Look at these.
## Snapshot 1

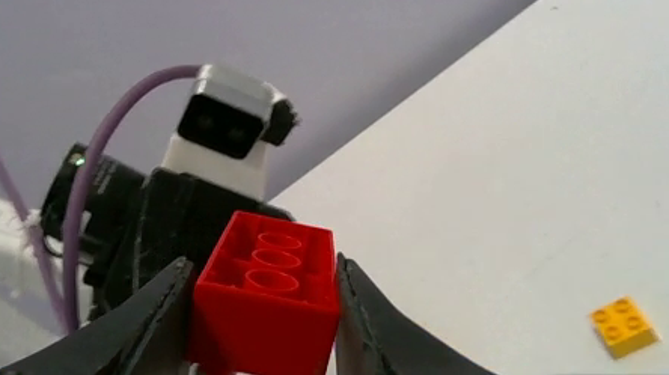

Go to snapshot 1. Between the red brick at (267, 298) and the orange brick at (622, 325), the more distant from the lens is the orange brick.
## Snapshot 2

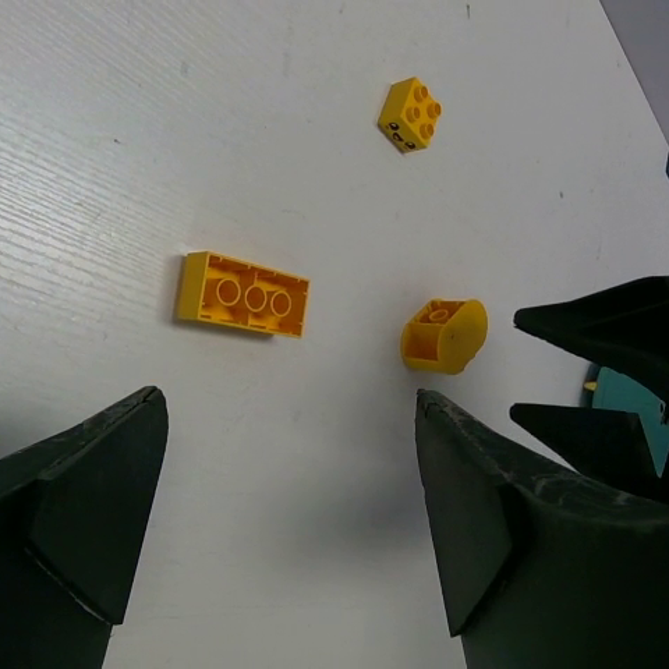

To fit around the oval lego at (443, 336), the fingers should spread 6.3 centimetres.
